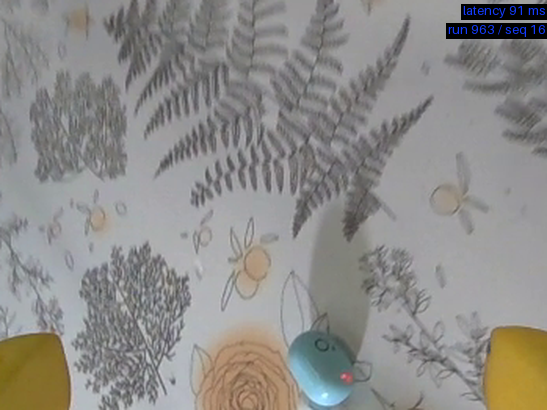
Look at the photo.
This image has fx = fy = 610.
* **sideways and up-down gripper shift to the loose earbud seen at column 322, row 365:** Right 0.014m, down 0.062m.
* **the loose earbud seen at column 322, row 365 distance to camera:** 0.172m.
